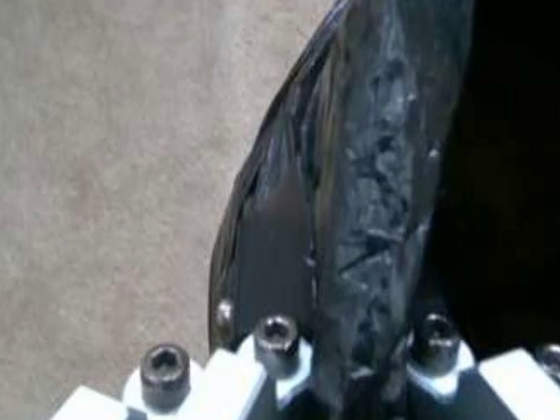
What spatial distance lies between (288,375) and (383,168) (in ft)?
0.099

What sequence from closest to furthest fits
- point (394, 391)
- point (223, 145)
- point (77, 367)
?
point (394, 391)
point (77, 367)
point (223, 145)

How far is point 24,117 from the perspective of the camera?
648 millimetres

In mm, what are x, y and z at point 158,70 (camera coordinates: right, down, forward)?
(-153, -133, 705)

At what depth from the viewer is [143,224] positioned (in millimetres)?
609

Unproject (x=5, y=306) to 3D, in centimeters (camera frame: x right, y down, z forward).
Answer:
(-27.2, 7.1, 55.0)

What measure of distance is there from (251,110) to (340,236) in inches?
24.15

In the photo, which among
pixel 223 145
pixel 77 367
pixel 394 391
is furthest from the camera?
pixel 223 145

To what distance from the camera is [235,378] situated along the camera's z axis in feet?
0.287

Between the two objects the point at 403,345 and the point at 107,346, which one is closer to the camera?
the point at 403,345

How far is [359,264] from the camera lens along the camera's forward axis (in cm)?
8.9

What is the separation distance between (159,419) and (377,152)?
0.048 meters

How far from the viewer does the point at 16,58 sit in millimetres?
683

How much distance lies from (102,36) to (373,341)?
2.297 ft

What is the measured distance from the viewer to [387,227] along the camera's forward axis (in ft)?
0.293

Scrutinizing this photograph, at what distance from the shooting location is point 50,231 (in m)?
0.591

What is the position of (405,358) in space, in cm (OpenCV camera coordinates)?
(2.0, 1.8, 9.1)

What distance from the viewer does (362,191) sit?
0.090 m

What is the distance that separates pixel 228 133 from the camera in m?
0.675

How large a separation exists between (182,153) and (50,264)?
17.3cm

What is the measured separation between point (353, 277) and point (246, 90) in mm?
632

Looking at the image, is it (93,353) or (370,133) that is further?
(93,353)

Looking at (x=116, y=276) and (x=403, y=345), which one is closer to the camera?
(x=403, y=345)
